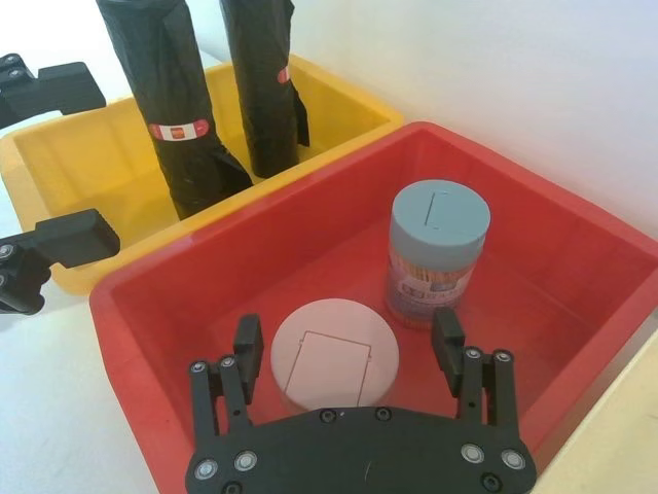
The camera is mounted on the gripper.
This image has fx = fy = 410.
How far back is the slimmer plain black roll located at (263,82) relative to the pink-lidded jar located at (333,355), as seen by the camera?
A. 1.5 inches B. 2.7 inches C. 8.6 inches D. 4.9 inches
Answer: D
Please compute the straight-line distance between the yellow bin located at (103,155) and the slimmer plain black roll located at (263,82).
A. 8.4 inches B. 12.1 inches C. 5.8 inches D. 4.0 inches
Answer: C
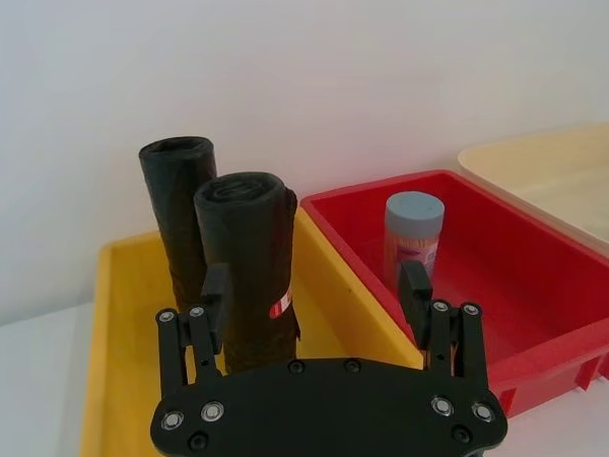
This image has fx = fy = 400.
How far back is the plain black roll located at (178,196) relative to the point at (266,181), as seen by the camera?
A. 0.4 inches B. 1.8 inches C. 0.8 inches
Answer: B
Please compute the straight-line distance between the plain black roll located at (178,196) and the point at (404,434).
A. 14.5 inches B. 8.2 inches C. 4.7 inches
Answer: B
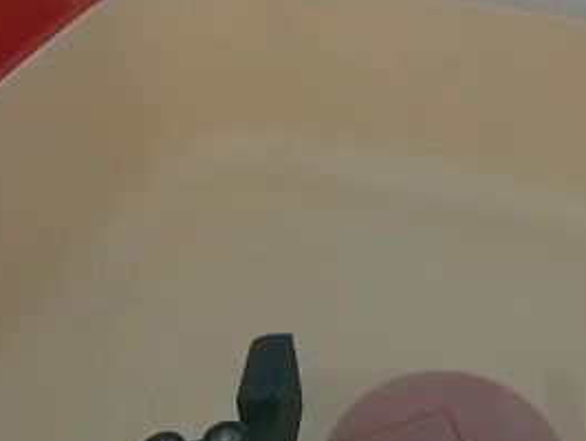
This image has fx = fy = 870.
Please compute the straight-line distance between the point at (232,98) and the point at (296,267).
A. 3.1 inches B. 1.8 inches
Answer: A
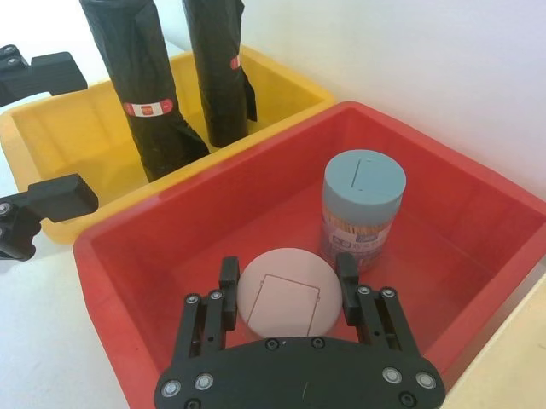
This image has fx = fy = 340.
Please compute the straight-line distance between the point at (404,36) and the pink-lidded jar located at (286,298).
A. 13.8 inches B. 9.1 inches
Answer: B
